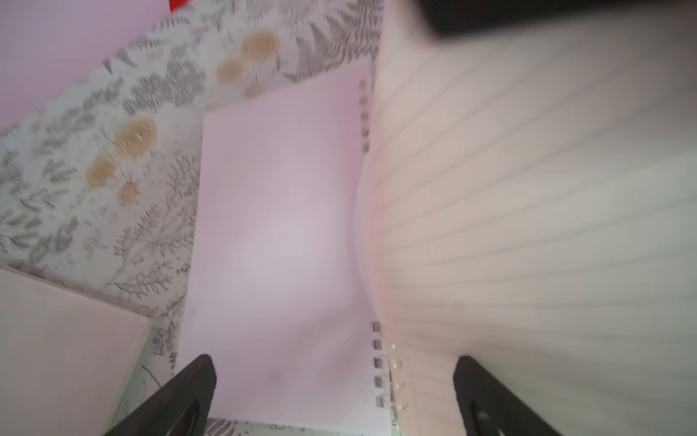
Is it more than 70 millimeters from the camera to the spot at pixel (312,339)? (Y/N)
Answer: Y
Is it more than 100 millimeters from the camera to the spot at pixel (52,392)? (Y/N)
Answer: Y
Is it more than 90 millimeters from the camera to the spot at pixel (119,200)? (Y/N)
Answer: Y
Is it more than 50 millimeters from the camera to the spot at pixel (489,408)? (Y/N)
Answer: Y
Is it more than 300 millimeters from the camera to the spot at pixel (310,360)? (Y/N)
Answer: N
